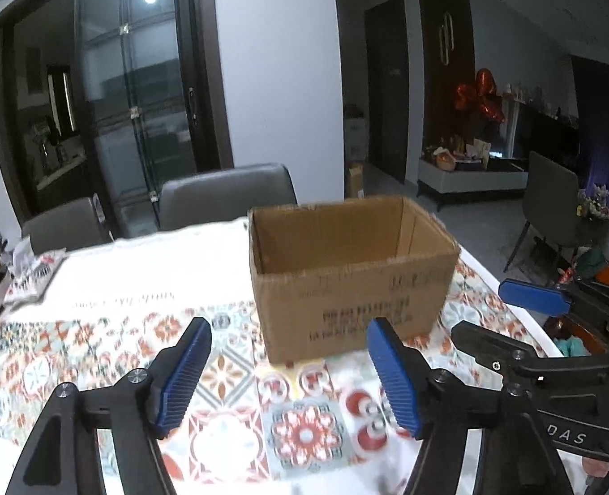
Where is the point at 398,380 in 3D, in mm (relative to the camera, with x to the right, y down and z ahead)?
(33, 46, 85)

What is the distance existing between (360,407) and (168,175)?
4.915 feet

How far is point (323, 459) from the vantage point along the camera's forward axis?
0.740 feet

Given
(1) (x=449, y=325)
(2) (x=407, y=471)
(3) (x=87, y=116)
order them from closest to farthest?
(2) (x=407, y=471), (1) (x=449, y=325), (3) (x=87, y=116)

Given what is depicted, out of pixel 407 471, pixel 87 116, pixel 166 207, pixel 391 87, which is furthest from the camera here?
pixel 391 87

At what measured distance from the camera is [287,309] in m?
0.272

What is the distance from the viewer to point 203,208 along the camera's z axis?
688 millimetres

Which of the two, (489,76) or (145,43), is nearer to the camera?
(145,43)

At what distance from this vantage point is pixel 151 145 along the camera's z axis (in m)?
1.254

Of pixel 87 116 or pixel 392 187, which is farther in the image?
pixel 392 187

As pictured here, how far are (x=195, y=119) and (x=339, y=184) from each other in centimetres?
86.3

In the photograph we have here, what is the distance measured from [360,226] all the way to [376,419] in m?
0.265

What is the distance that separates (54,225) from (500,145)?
358.3 cm

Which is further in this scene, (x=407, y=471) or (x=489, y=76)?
(x=489, y=76)

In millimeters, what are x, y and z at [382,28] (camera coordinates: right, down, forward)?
(917, -2457, 2293)

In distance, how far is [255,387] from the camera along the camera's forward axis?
1.000 ft

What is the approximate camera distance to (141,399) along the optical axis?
0.207 ft

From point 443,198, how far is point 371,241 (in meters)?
2.256

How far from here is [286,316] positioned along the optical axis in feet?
0.910

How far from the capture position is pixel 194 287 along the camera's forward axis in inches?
18.38

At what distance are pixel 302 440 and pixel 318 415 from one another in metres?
0.037

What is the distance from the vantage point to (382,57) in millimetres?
2520

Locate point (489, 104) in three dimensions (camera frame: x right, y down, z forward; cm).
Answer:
(173.2, -131.7, 187.4)
